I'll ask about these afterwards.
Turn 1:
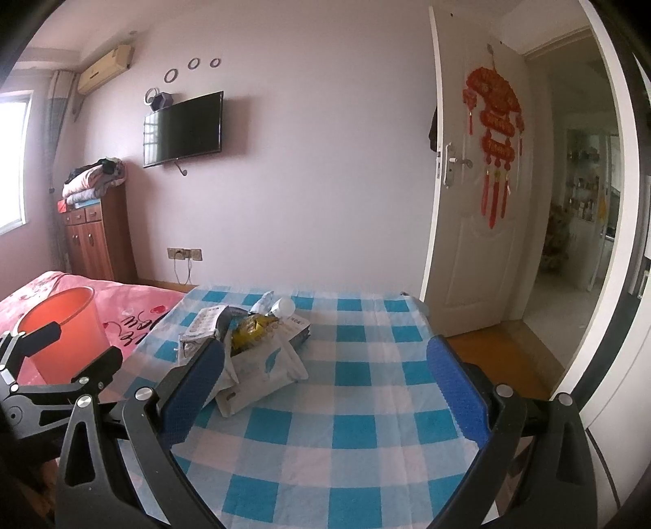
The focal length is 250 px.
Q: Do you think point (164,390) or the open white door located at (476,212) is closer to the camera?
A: Point (164,390) is the nearer one.
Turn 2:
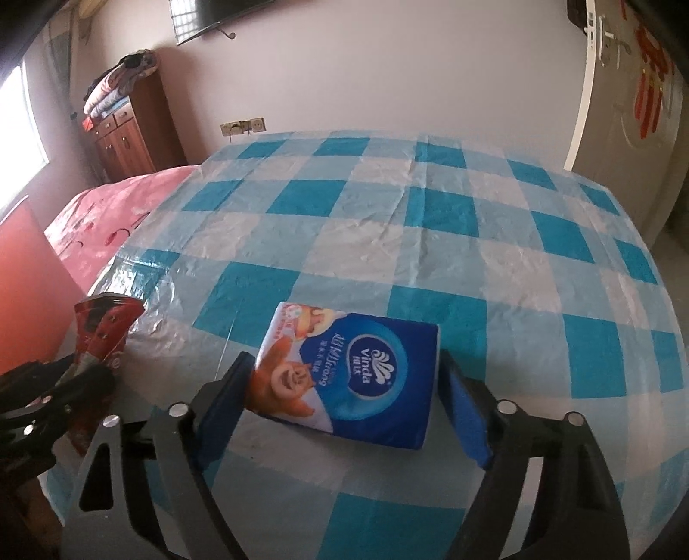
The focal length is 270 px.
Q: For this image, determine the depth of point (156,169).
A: That's 1.4 metres.
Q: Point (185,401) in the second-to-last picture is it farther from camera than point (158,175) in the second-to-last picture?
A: no
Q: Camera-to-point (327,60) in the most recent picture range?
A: It's roughly 0.9 metres from the lens.
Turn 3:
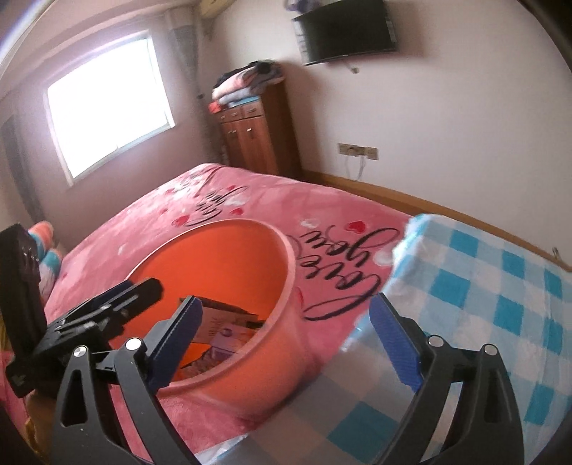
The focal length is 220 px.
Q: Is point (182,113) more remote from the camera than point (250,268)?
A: yes
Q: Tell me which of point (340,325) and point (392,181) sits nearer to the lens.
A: Point (340,325) is closer.
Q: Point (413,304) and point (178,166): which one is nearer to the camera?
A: It's point (413,304).
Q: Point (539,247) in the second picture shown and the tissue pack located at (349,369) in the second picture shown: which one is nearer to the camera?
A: Pretty sure it's the tissue pack located at (349,369) in the second picture shown.
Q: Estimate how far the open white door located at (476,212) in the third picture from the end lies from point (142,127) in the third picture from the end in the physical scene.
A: Around 2.4 metres.
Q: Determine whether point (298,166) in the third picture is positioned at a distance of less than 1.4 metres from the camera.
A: no
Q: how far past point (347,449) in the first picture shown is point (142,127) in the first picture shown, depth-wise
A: I'd say 1.1 metres.
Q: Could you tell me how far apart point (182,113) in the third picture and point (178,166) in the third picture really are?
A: Close to 0.6 metres.
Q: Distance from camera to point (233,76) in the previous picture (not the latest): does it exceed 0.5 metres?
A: yes
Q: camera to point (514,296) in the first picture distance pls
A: Around 1.4 metres.
